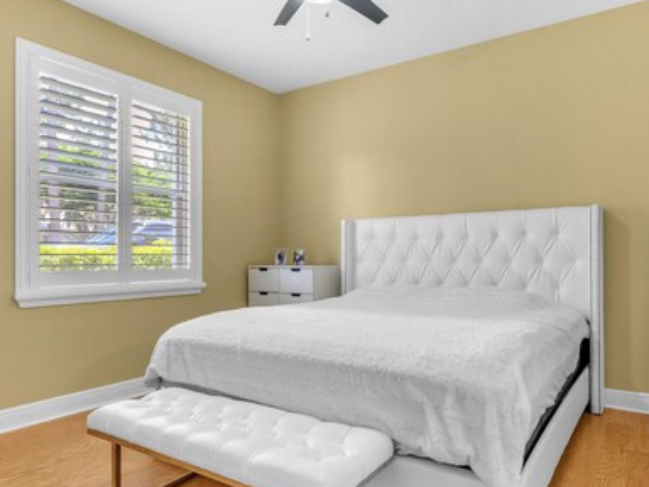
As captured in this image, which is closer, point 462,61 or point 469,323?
point 469,323

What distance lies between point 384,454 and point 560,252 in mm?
2166

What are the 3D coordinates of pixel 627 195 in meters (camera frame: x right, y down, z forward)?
(2.08, -0.33, 2.92)

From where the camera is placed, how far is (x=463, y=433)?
1461mm

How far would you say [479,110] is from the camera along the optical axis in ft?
11.8

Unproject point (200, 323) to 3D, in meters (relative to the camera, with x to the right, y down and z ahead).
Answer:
(-0.65, 0.43, 2.46)

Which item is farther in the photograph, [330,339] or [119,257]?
[119,257]

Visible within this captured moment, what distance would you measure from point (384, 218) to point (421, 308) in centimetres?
122

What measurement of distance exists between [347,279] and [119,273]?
184cm

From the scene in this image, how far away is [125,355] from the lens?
3526 mm

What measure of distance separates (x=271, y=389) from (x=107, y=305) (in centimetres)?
198

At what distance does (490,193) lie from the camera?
3503 millimetres

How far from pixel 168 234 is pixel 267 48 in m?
1.73

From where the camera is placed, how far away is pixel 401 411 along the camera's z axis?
62.9 inches

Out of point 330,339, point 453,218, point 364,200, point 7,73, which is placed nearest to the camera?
point 330,339

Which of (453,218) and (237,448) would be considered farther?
(453,218)

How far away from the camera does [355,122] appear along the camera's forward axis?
4.34 metres

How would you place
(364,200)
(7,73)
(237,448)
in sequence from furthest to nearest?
(364,200), (7,73), (237,448)

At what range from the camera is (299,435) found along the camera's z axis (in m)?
1.62

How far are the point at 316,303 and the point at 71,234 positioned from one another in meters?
1.72

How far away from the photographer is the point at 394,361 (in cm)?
168

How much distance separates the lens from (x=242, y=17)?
11.1 ft

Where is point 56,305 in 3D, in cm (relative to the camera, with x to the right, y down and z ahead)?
(-175, 42, 315)
